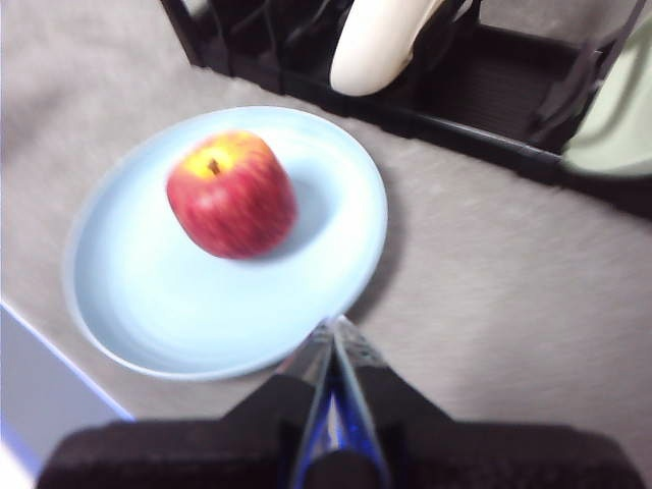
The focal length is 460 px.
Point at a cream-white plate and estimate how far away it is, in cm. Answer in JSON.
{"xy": [382, 46], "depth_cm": 24.1}
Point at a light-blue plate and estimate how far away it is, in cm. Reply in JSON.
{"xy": [132, 306], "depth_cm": 28.1}
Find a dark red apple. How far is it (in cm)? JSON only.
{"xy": [231, 193], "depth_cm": 24.0}
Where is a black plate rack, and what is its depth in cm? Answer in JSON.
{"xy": [479, 98], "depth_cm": 33.6}
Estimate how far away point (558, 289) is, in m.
0.257
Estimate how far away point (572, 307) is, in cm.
25.1
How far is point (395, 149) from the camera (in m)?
0.329
